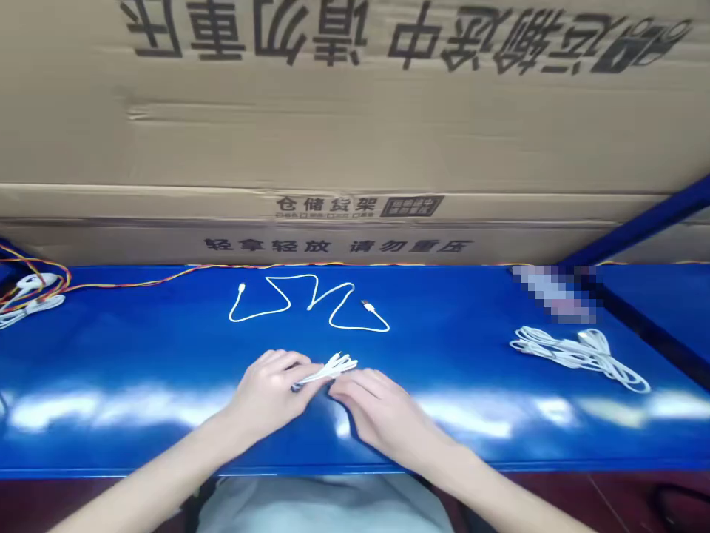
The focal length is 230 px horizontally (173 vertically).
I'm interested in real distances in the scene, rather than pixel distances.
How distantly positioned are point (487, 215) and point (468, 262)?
0.168 meters

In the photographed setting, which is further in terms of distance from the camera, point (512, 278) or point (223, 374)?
point (512, 278)

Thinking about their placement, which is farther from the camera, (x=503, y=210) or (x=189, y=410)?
(x=503, y=210)

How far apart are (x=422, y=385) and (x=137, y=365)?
0.415 metres

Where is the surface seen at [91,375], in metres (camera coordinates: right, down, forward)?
(-0.376, 0.209, 0.259)

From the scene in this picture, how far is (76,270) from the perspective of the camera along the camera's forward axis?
0.365 m

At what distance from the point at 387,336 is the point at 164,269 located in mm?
468

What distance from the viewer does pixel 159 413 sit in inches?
9.75

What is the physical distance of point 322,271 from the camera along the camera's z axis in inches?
19.04

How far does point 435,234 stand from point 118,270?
0.639 meters

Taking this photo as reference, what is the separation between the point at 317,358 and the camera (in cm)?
34.4

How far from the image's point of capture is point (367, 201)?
346 mm

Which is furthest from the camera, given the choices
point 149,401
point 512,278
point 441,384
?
point 512,278

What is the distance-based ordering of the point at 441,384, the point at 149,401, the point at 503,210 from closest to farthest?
1. the point at 149,401
2. the point at 441,384
3. the point at 503,210

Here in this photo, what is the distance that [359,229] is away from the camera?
15.93 inches

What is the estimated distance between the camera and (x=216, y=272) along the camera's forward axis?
430mm

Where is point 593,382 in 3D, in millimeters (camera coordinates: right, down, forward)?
(327, 219, 427)

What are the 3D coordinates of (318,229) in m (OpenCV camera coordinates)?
(-0.063, -0.082, 0.387)

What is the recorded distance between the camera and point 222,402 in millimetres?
279

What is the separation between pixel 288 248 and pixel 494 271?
447 millimetres

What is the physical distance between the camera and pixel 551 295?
0.553 m

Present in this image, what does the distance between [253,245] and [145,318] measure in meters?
0.249

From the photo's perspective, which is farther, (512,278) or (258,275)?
(512,278)
